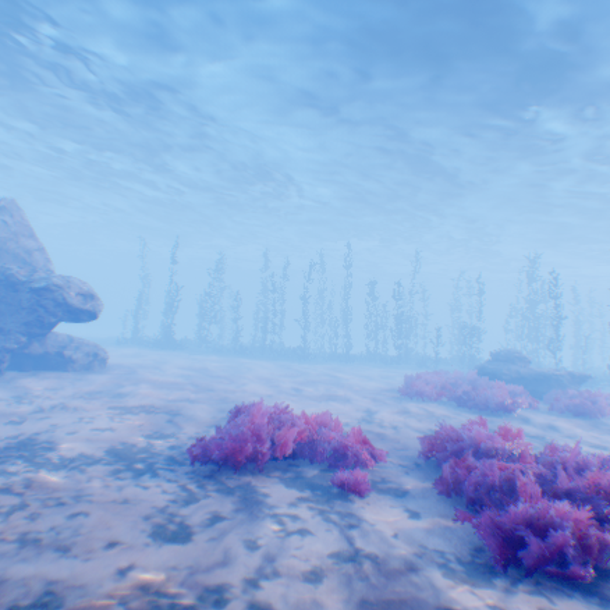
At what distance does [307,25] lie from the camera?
15.7 meters

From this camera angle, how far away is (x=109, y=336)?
134 feet

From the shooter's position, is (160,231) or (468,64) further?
(160,231)

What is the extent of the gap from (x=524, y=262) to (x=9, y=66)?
181 feet

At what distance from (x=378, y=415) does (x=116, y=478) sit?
636cm

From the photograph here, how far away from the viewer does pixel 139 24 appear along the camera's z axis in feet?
55.0

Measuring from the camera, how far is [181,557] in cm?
368

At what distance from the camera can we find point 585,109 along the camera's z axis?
19043 millimetres

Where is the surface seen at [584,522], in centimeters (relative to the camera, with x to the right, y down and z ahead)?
(244, 189, 378)

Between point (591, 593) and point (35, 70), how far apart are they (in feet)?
85.9

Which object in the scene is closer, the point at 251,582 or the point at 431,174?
the point at 251,582

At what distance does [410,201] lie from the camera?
34.9 m

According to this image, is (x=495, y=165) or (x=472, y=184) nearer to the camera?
(x=495, y=165)

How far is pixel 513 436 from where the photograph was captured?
649cm

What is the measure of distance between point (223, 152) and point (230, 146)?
3.92 feet

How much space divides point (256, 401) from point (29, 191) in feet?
150

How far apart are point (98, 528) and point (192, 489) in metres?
1.17

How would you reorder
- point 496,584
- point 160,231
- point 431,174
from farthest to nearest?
point 160,231
point 431,174
point 496,584

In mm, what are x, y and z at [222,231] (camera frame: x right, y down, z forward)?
(-9657, -8791, 53633)

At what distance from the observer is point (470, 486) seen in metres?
4.95

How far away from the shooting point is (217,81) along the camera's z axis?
20137 mm

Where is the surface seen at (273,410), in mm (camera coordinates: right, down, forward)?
(-468, 1659, 7186)

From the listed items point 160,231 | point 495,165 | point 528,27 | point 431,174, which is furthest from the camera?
point 160,231
